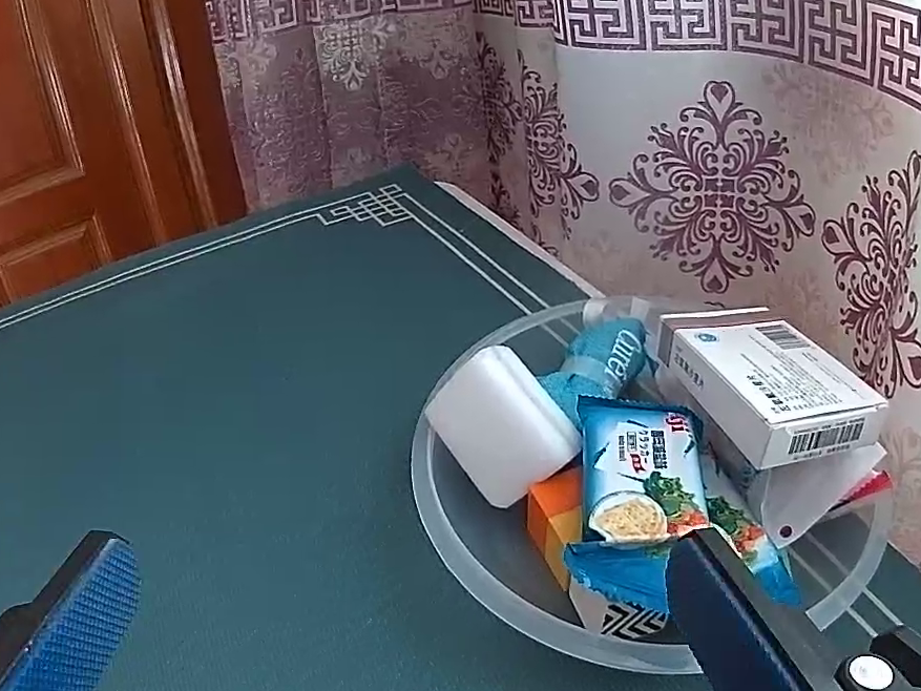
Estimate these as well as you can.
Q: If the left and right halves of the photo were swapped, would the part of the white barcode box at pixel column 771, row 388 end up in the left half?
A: yes
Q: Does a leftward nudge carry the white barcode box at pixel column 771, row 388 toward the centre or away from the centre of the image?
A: toward the centre
